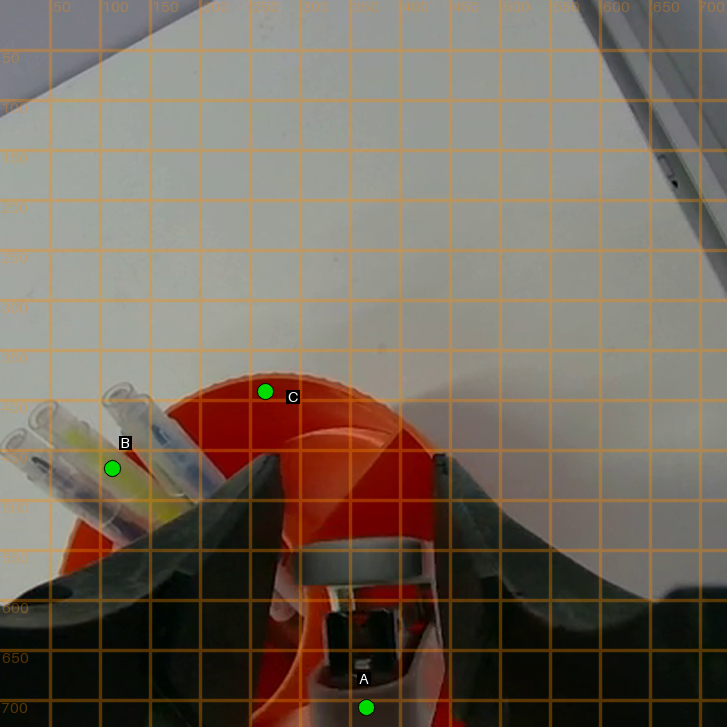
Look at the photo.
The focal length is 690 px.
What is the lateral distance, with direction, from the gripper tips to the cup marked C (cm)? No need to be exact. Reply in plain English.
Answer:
3 centimeters to the left.
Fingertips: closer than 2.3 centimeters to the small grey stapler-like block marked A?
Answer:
no
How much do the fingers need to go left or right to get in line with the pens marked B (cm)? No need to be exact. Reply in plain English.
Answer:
Something like 6 centimeters to the left.
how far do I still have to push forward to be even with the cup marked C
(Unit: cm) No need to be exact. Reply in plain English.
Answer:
Roughly 7 centimeters.
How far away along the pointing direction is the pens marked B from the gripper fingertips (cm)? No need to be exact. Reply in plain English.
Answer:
The pens marked B is 1 centimeter ahead.
